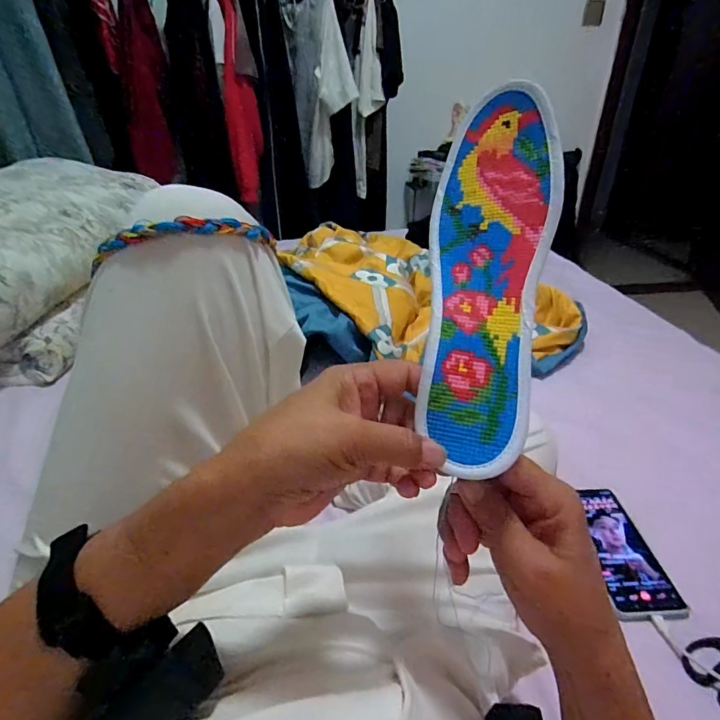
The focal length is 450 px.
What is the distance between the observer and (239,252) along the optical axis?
32.6cm

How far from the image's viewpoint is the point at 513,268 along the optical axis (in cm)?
26.8

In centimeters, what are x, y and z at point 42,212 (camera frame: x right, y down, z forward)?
(-66.3, -30.8, 90.6)

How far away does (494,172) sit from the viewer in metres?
0.285

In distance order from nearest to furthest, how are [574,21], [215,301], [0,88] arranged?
1. [215,301]
2. [0,88]
3. [574,21]

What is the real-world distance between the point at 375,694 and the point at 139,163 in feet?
6.036

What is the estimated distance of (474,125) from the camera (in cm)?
29.5

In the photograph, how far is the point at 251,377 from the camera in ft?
1.128

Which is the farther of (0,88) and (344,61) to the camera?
(344,61)

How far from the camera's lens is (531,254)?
0.265 meters

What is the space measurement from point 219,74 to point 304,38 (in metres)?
0.336

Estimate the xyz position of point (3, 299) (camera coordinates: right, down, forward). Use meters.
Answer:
(-0.600, -0.102, 0.734)

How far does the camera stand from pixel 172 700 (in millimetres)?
221

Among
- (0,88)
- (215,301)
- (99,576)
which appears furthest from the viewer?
(0,88)

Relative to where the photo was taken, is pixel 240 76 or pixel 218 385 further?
pixel 240 76

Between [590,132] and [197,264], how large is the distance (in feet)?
7.906

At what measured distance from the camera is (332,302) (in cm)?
87.3

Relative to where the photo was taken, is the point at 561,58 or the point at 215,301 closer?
the point at 215,301

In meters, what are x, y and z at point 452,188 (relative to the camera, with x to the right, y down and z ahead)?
(0.062, -0.115, 0.297)

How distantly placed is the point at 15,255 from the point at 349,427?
2.926 feet

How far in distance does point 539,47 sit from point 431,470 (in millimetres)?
2168

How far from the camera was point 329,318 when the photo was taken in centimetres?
82.8

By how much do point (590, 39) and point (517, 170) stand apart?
2239 millimetres
